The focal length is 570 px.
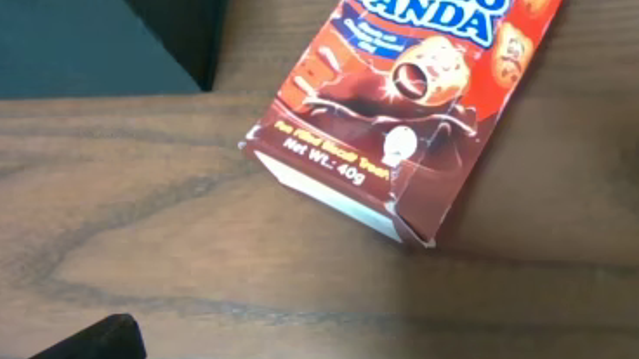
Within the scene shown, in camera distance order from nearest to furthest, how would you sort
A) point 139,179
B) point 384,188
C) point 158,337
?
point 384,188 → point 158,337 → point 139,179

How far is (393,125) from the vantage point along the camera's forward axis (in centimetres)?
17.6

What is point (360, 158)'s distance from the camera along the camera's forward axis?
0.17 meters

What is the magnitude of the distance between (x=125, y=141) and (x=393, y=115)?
0.12 meters

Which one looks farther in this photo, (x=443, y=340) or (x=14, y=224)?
(x=14, y=224)

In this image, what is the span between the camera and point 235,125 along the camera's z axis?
23.8 cm

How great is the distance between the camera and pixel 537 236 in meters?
0.20

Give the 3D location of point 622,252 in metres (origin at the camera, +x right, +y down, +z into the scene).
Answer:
(0.107, 0.026, 0.186)

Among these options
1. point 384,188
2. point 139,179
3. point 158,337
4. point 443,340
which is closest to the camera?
point 384,188

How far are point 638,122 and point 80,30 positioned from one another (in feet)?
0.67

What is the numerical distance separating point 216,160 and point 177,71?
37 mm

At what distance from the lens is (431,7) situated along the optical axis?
0.19 metres

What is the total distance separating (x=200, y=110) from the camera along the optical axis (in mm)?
244

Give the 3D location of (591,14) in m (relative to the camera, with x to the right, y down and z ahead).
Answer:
(0.114, -0.069, 0.219)

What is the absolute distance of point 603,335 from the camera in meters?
0.18

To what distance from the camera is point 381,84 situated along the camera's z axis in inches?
7.16

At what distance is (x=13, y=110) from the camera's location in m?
0.27

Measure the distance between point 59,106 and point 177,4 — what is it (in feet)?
0.25

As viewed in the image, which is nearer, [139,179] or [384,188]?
[384,188]

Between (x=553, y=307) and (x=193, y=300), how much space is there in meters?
0.13

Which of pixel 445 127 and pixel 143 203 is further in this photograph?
pixel 143 203

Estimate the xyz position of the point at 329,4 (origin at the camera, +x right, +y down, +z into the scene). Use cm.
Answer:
(0.5, -7.8, 24.8)

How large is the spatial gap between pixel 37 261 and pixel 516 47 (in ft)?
0.65
